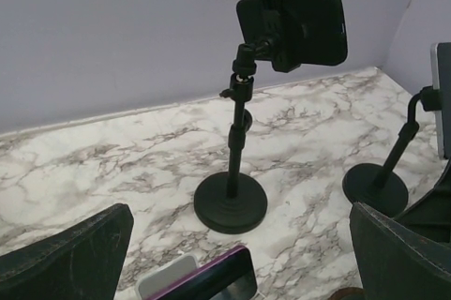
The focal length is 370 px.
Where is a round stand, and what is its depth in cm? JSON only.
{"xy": [232, 217], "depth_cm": 53.2}
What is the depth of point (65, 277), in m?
0.098
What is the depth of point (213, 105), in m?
0.735
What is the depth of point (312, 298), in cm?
48.0
